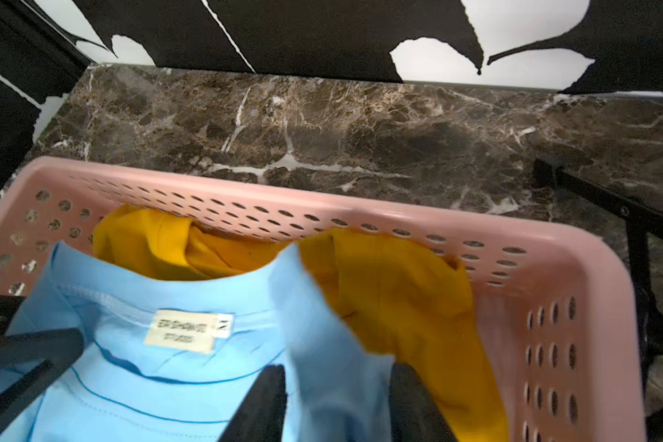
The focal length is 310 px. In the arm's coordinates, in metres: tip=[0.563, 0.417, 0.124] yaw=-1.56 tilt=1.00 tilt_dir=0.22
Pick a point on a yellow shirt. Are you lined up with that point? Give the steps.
Yellow shirt: at (395, 290)
Spot straight below the gripper: (389, 377)
Error right in the picture ≈ 0.014 m
Error up in the picture ≈ 0.033 m
Picture right, in the arm's axes = (cos(yaw), sin(yaw)) = (cos(-1.56), sin(-1.56)) = (0.011, -1.000)
Picture up, in the arm's axes = (-sin(yaw), cos(yaw)) = (1.000, 0.011)
Move = error right × picture right + error up × picture up = 0.014 × (0.011, -1.000) + 0.033 × (1.000, 0.011) = (0.033, -0.014) m
Goal = tip + move = (0.563, 0.417) + (0.033, -0.014) = (0.596, 0.403) m
Length of the move = √(0.033² + (-0.014)²) = 0.036 m
Lined up (within 0.02 m)? 0.036 ≥ 0.02, so no
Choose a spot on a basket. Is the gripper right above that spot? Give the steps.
Basket: at (550, 283)
Spot straight below the gripper: (389, 377)
Error right in the picture ≈ 0.077 m
Error up in the picture ≈ 0.031 m
Picture right, in the arm's axes = (cos(yaw), sin(yaw)) = (cos(-1.56), sin(-1.56)) = (0.011, -1.000)
Picture up, in the arm's axes = (-sin(yaw), cos(yaw)) = (1.000, 0.011)
Move = error right × picture right + error up × picture up = 0.077 × (0.011, -1.000) + 0.031 × (1.000, 0.011) = (0.032, -0.077) m
Goal = tip + move = (0.563, 0.417) + (0.032, -0.077) = (0.595, 0.340) m
Length of the move = √(0.032² + (-0.077)²) = 0.083 m
Lined up (within 0.02 m)? 0.083 ≥ 0.02, so no
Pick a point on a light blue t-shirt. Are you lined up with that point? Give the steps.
Light blue t-shirt: at (142, 405)
Spot straight below the gripper: (389, 377)
Error right in the picture ≈ -0.114 m
Error up in the picture ≈ -0.013 m
Picture right, in the arm's axes = (cos(yaw), sin(yaw)) = (cos(-1.56), sin(-1.56)) = (0.011, -1.000)
Picture up, in the arm's axes = (-sin(yaw), cos(yaw)) = (1.000, 0.011)
Move = error right × picture right + error up × picture up = -0.114 × (0.011, -1.000) + (-0.013) × (1.000, 0.011) = (-0.014, 0.114) m
Goal = tip + move = (0.563, 0.417) + (-0.014, 0.114) = (0.549, 0.531) m
Length of the move = √((-0.014)² + 0.114²) = 0.115 m
Lined up (within 0.02 m)? 0.115 ≥ 0.02, so no
